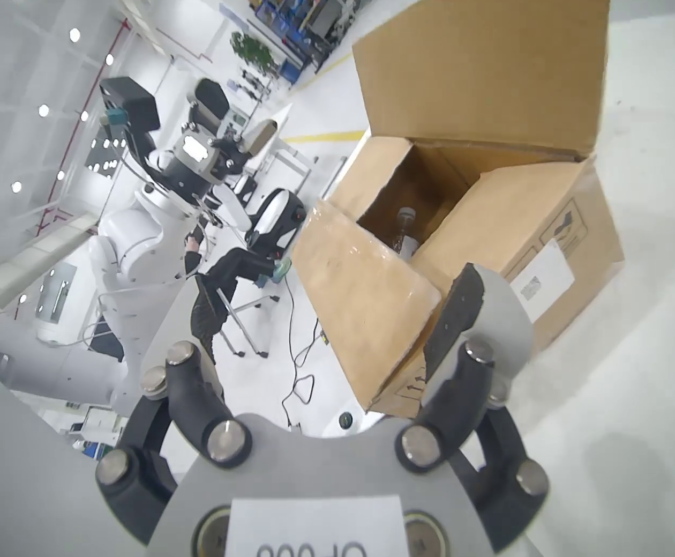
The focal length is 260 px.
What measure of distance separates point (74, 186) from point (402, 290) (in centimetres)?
850.6

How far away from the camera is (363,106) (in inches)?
91.60

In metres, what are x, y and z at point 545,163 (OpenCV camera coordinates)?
(0.140, -0.077, 0.165)

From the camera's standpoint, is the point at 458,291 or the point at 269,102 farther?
the point at 269,102

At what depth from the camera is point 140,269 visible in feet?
1.049

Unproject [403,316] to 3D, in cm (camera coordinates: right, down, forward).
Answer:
(4.7, 2.8, 19.0)

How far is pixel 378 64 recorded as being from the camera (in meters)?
0.268

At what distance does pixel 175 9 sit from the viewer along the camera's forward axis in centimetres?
465.3

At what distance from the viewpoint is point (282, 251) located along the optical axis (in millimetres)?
2343

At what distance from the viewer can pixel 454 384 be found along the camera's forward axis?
0.236 ft

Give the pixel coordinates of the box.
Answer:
[479,74]

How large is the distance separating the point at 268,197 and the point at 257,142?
7.405 ft

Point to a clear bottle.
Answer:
(405, 230)

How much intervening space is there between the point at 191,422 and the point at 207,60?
7.751 metres

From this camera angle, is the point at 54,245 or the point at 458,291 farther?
the point at 54,245

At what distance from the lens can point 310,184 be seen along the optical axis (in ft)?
8.538

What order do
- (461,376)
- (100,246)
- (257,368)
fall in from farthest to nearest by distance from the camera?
1. (257,368)
2. (100,246)
3. (461,376)

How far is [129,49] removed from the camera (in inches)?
202.59

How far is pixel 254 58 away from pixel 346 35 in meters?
2.254
